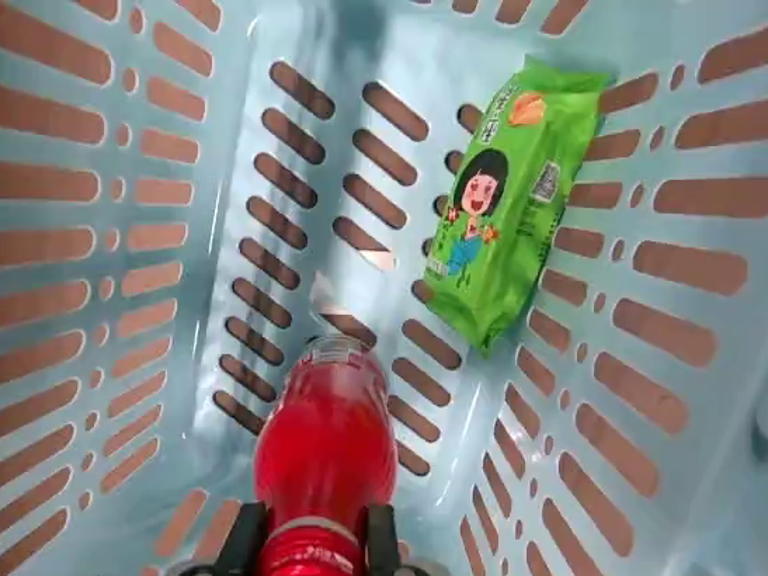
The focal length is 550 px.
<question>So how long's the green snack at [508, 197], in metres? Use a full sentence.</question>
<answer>The longest measurement of the green snack at [508, 197] is around 0.119 m.</answer>
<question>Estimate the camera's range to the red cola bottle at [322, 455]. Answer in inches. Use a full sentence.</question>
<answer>The z-distance from the camera to the red cola bottle at [322, 455] is 6.3 in.</answer>
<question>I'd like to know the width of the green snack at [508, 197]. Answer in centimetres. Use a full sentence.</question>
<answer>Side to side, the width of the green snack at [508, 197] is about 5.0 cm.</answer>
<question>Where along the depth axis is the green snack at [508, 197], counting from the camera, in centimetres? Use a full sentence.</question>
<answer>The estimated depth of the green snack at [508, 197] from the camera is 22.4 cm.</answer>
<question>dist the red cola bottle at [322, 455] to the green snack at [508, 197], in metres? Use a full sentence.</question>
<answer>Going straight from the red cola bottle at [322, 455] to the green snack at [508, 197] covers 0.135 m.</answer>
